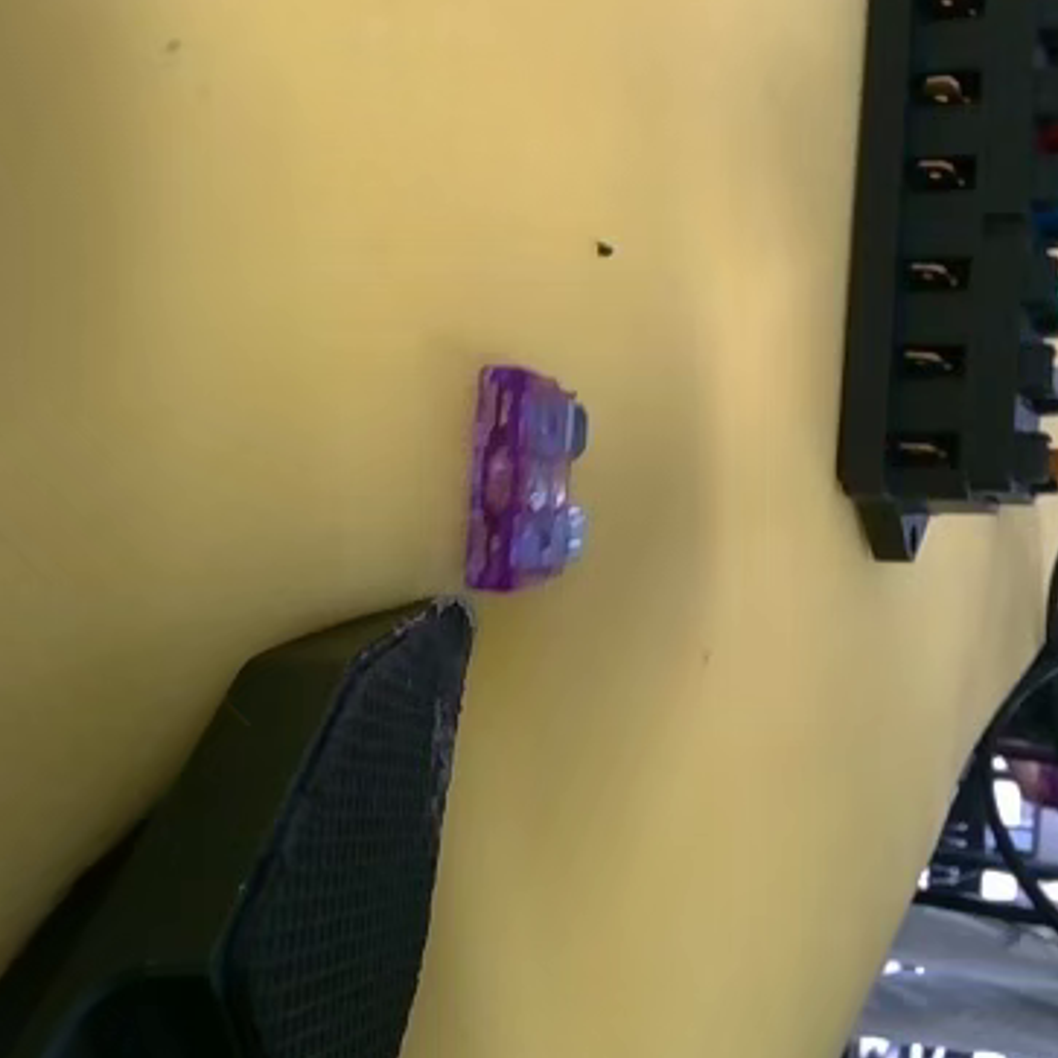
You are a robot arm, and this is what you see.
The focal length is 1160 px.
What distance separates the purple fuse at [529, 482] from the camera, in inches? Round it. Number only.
4
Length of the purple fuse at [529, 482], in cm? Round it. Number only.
2
